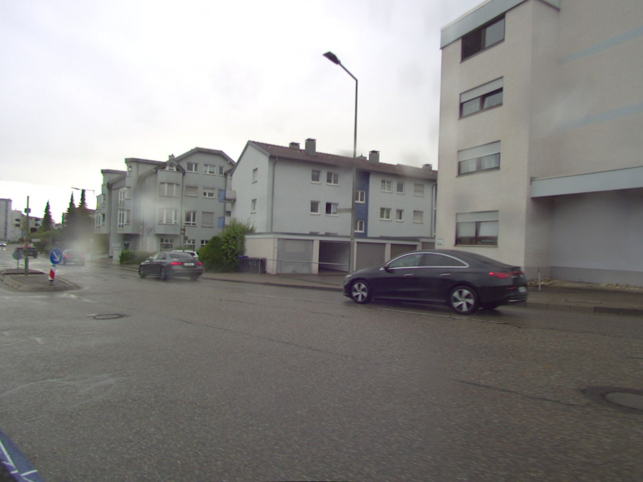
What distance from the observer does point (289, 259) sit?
77.1 feet

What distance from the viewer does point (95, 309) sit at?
9921 millimetres

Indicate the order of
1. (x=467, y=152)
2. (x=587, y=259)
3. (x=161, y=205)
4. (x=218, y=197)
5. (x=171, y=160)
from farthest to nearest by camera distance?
(x=171, y=160), (x=161, y=205), (x=218, y=197), (x=467, y=152), (x=587, y=259)

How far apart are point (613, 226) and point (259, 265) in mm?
16419

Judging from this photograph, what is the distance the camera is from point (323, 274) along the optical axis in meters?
25.0

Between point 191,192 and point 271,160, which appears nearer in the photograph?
point 271,160

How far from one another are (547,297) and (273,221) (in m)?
26.1

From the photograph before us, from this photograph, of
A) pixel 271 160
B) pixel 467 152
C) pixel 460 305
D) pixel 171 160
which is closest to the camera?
pixel 460 305

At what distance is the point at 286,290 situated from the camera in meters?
15.3

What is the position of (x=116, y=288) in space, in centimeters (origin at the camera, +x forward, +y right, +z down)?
(1527, -788, 178)

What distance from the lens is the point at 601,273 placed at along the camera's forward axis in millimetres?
15602

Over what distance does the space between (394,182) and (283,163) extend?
1146cm

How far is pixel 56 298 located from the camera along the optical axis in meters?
12.1

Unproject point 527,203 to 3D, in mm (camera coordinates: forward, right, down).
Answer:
(16506, 8360, -1483)

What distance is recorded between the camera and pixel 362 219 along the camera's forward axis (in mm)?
36769

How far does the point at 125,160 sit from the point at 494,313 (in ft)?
162

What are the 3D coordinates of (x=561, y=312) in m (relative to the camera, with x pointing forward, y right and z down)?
(7.81, 4.61, 1.33)

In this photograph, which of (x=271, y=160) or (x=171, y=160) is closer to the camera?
(x=271, y=160)

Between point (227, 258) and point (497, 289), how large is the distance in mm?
21874

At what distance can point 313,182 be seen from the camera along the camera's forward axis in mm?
34292

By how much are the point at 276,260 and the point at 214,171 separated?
30.1 m

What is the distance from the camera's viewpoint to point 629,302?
10769 millimetres

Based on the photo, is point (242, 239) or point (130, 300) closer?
point (130, 300)
